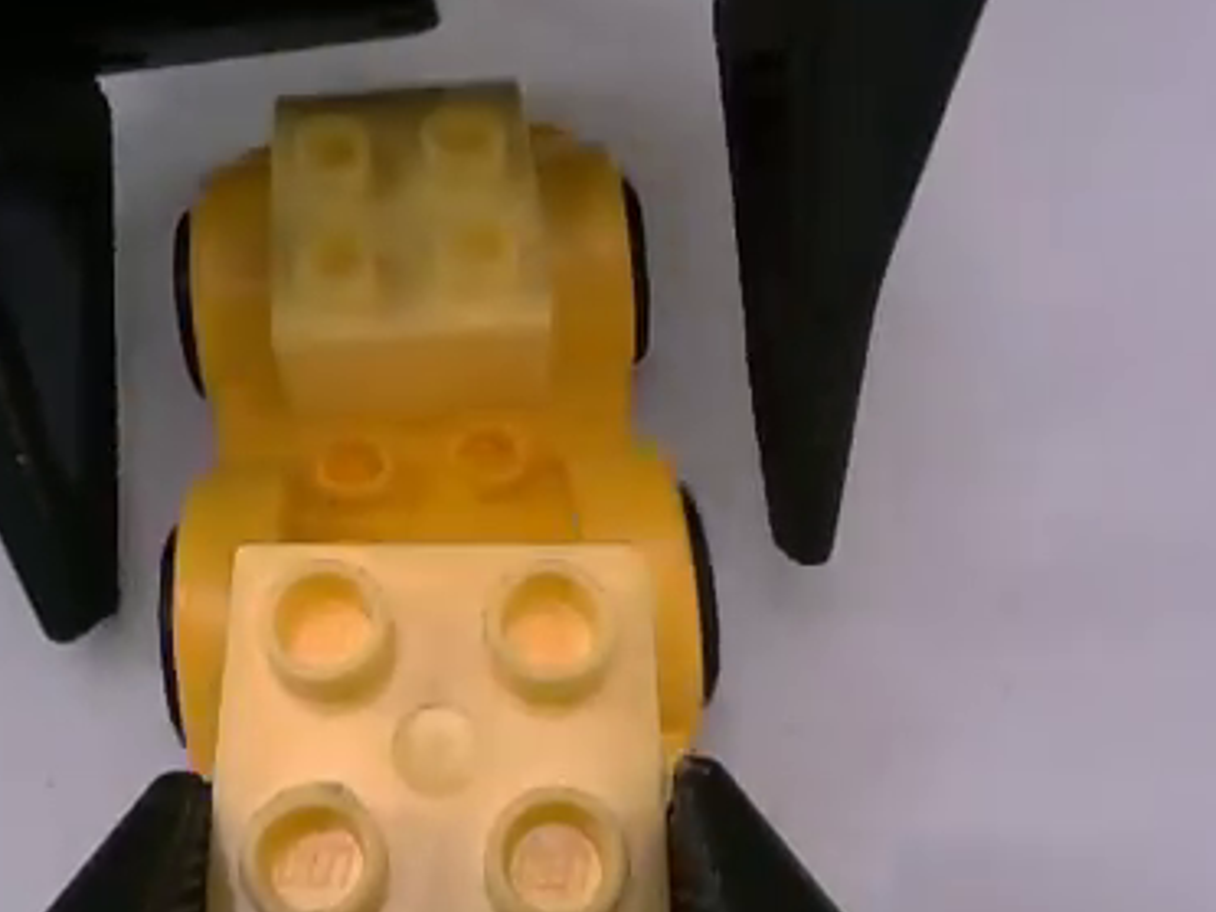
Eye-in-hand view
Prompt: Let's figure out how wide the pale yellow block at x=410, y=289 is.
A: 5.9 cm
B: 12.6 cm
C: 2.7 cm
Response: C

